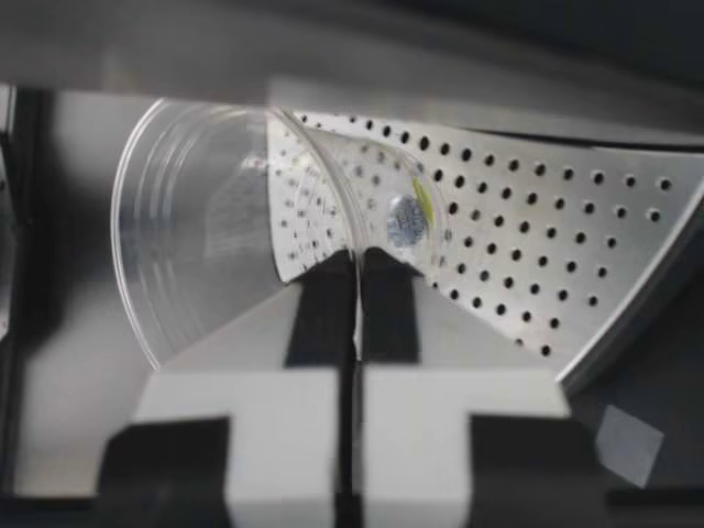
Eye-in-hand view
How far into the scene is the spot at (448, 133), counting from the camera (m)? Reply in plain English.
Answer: The camera is separated from the spot at (448, 133) by 0.228 m.
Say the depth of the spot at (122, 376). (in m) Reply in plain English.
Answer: Relative to the camera, the spot at (122, 376) sits at a depth of 0.459 m.
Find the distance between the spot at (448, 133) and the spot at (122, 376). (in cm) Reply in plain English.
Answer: Straight-line distance, the spot at (448, 133) to the spot at (122, 376): 31.5 cm.
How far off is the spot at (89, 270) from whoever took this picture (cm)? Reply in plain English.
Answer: Seen from the camera, the spot at (89, 270) lies at a depth of 49.4 cm.
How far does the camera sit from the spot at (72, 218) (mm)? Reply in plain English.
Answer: The distance between the lens and the spot at (72, 218) is 516 mm.
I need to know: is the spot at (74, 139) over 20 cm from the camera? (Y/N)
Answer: Y
